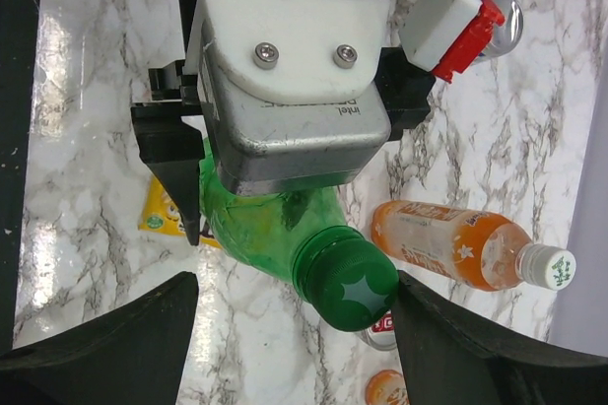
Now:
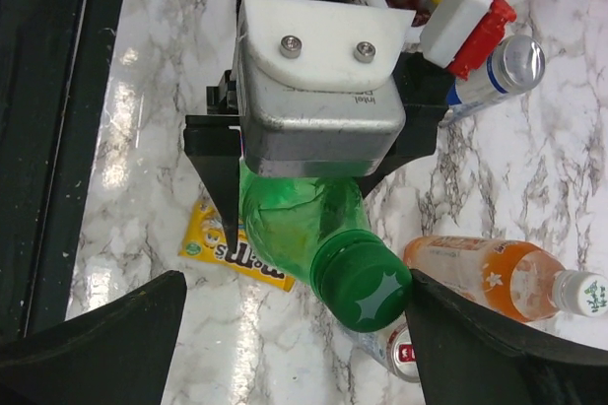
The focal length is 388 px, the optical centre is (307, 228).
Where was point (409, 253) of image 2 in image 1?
[378, 218]
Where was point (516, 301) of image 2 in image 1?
[483, 268]
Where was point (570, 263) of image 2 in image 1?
[525, 222]
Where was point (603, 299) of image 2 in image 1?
[567, 272]
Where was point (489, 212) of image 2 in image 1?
[455, 174]
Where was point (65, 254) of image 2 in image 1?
[8, 231]
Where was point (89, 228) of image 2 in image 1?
[33, 202]
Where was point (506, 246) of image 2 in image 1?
[477, 219]
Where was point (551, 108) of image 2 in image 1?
[518, 67]
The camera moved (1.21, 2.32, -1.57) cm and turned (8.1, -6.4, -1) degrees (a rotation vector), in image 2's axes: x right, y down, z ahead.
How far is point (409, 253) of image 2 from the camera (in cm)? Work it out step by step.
In image 1: (378, 218)
Lens distortion: small
Without the rotation = (378, 218) rotated by (-8.1, 6.4, 1) degrees = (424, 275)
Shift in y = 275 − 253 = 22 px
Pixels from centre = 275 − 228 = 47 px
Depth = (focal length × move down − pixels from centre × move ahead) / shift = (388 × 2.32 − 47 × (-1.57)) / 22 = (900.16 − (-73.79)) / 22 = 973.95 / 22 = 44.3 cm
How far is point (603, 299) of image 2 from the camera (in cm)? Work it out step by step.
In image 1: (567, 272)
Lens distortion: small
Without the rotation = (567, 272) rotated by (-8.1, 6.4, 1) degrees = (643, 341)
Shift in y = 341 − 299 = 42 px
Pixels from centre = 341 − 228 = 113 px
Depth = (focal length × move down − pixels from centre × move ahead) / shift = (388 × 2.32 − 113 × (-1.57)) / 42 = (900.16 − (-177.41)) / 42 = 1077.57 / 42 = 25.7 cm
